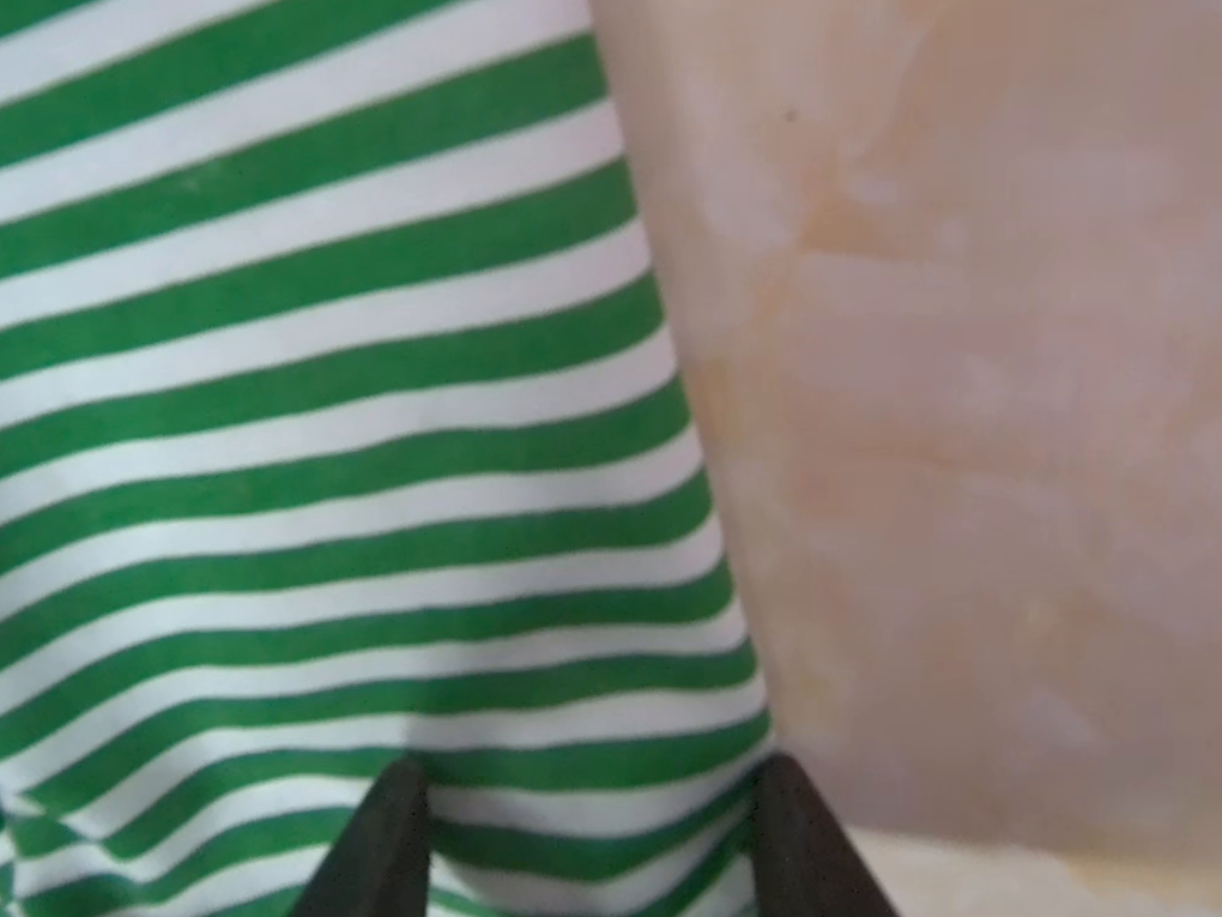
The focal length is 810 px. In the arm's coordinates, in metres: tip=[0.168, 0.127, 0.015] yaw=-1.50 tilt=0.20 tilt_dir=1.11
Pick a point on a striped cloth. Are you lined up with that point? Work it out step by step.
Striped cloth: at (65, 430)
Spot straight below the gripper: (573, 801)
Gap right in the image ≈ -0.053 m
Gap up in the image ≈ 0.043 m
Image right, in the arm's axes = (cos(yaw), sin(yaw)) = (cos(-1.50), sin(-1.50)) = (0.071, -0.997)
Image up, in the arm's axes = (-sin(yaw), cos(yaw)) = (0.997, 0.071)
Move = gap right · image right + gap up · image up = -0.053 · (0.071, -0.997) + 0.043 · (0.997, 0.071) = (0.039, 0.056) m
Goal = tip + move = (0.168, 0.127) + (0.039, 0.056) = (0.207, 0.183) m
Distance to move = √(0.039² + 0.056²) = 0.068 m
Lined up (within 0.02 m)? 0.068 ≥ 0.02, so no
